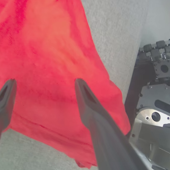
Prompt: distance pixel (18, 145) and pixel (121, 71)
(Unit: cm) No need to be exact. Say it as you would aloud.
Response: seventeen centimetres

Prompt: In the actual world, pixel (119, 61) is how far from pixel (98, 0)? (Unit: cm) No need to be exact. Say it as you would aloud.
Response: ten centimetres

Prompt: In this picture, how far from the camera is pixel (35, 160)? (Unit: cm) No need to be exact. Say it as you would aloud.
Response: eighteen centimetres

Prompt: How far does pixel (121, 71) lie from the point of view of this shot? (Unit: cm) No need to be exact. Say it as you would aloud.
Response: twenty-three centimetres

